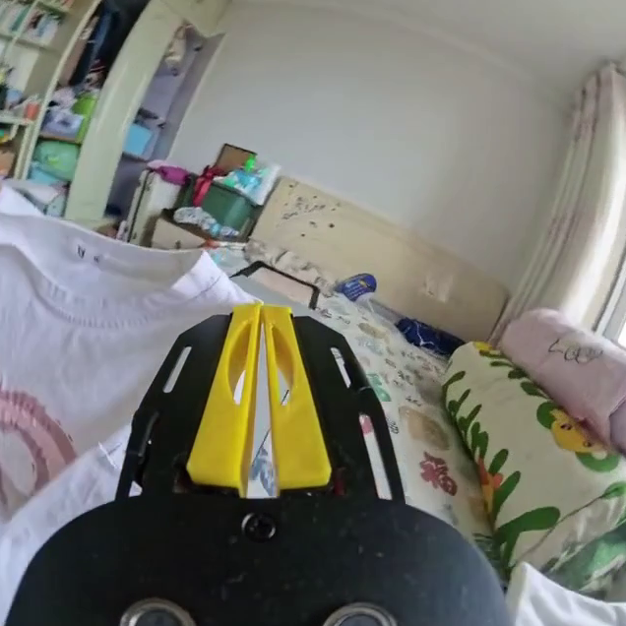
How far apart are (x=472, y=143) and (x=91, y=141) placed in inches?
133.71

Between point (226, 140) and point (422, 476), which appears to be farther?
point (226, 140)

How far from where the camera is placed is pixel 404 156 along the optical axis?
2.163 meters

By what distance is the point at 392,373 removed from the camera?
115.5 centimetres

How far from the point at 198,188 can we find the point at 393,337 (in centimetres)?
188.4

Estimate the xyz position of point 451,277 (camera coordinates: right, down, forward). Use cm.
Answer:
(120.3, -30.5, 227.8)

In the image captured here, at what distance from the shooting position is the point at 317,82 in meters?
2.130

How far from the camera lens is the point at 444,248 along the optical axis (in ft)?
7.386

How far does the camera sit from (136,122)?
215.4 centimetres

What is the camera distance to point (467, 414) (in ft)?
2.767

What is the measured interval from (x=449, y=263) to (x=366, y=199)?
88.9 centimetres

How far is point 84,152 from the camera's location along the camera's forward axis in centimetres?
167.4

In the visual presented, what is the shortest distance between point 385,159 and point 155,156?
241.2cm

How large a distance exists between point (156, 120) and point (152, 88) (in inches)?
15.17

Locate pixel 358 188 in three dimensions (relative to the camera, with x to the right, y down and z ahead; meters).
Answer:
(0.419, -1.063, 2.277)

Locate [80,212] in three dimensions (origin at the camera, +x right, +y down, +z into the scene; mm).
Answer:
(-2198, -1005, 1964)

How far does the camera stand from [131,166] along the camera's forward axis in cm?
240.2

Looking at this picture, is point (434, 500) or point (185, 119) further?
point (185, 119)

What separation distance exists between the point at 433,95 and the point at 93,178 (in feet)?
10.720

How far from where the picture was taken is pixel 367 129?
2.163 m
